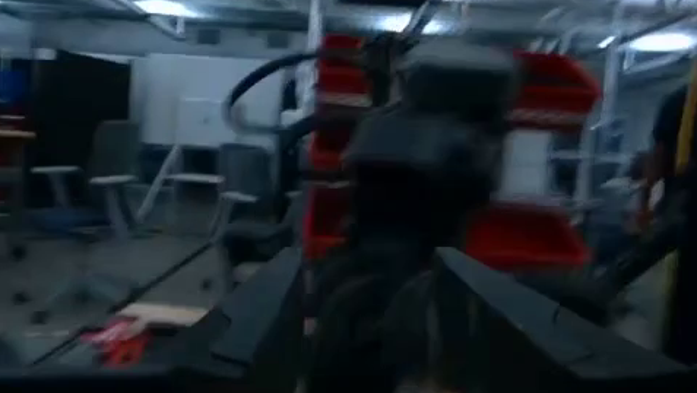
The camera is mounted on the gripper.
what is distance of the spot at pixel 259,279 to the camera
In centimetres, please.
8.5
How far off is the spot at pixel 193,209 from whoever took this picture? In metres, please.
5.308
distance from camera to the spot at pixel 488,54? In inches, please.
10.6
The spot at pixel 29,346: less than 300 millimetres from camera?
No.
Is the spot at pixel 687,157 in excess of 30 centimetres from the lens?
Yes.
